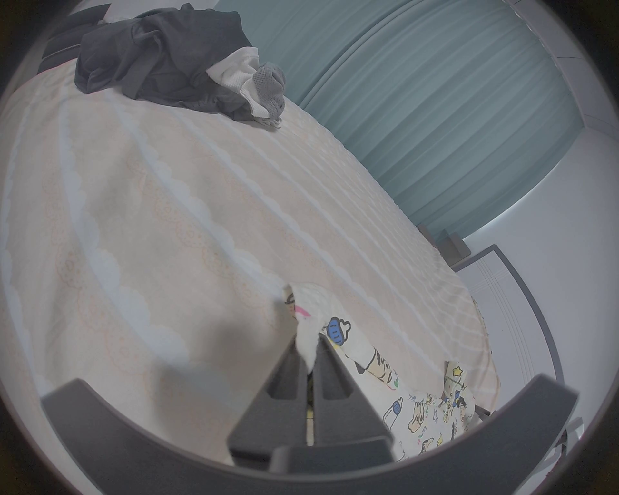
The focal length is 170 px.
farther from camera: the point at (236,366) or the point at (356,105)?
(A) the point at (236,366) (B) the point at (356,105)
(B)
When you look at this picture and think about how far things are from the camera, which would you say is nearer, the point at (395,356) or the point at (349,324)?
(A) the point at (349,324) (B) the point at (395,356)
(A)
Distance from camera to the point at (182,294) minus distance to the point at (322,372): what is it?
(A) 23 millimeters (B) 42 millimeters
(A)
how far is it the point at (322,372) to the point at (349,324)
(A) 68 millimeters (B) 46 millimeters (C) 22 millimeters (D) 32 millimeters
(B)
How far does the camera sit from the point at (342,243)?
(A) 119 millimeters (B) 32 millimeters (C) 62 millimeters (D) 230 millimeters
(D)
